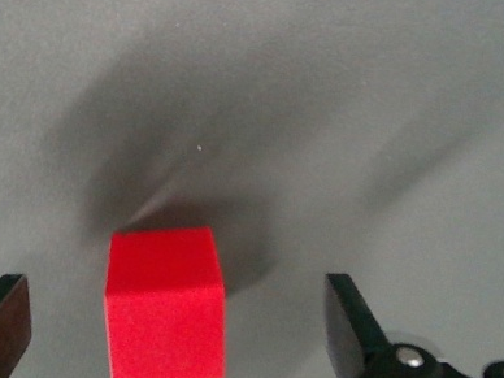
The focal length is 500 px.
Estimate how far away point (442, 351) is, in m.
0.21
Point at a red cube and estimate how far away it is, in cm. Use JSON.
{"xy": [165, 289], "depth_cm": 14.2}
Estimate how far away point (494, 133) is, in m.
0.18
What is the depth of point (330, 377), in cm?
20.4
